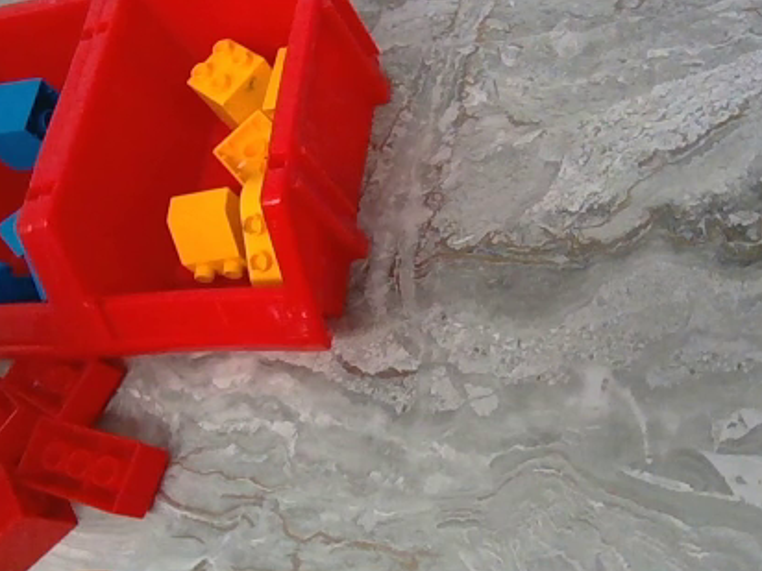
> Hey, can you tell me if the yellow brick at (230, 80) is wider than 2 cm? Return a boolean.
True
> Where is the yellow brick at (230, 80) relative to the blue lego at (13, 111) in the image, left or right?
Right.
